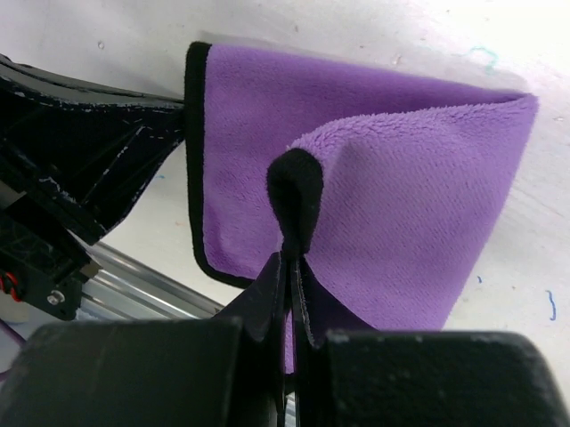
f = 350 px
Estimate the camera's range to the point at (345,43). around 6.5 inches
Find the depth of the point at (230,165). around 7.8 inches
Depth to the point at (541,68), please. around 5.9 inches
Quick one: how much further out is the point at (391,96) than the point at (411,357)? around 5.2 inches
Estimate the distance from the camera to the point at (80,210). around 5.6 inches
